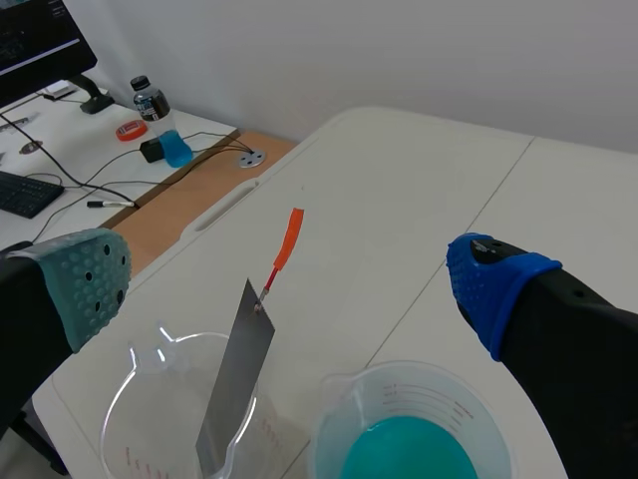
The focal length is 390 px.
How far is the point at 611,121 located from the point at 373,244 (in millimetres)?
386

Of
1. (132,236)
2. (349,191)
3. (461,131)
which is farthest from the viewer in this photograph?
(132,236)

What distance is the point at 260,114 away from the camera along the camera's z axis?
996 millimetres

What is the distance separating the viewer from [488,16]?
523 millimetres

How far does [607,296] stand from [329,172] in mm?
318

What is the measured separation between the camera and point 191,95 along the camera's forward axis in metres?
1.148

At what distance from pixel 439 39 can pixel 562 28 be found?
168 millimetres

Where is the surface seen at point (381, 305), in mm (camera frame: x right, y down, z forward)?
(50, 61, 347)

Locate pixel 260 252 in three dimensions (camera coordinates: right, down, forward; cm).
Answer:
(-6.9, 1.7, 42.0)

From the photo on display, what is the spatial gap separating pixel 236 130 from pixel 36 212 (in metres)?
0.546

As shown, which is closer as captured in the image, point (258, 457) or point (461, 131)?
point (258, 457)

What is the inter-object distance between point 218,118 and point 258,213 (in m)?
0.782

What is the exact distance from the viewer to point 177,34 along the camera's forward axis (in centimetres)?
99.1

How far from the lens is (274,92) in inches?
35.60

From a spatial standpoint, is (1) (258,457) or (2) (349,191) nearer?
(1) (258,457)

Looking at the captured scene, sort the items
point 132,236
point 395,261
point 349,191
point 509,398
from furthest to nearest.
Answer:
1. point 132,236
2. point 349,191
3. point 395,261
4. point 509,398

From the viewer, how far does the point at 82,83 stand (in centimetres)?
136.9

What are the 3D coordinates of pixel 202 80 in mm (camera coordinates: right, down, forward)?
(-334, -428, 1060)

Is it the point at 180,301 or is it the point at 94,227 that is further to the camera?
the point at 94,227

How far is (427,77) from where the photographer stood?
0.641m

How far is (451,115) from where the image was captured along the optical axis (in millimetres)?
661

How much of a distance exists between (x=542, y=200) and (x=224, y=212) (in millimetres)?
366

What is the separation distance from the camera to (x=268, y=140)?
1.014 metres
